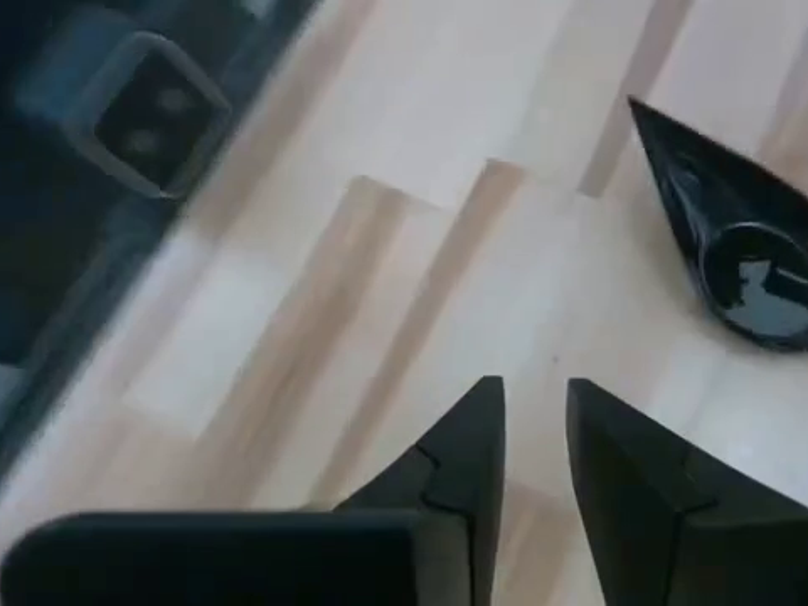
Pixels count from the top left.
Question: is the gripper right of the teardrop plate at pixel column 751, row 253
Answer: no

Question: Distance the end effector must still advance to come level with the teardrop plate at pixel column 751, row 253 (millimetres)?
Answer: 76

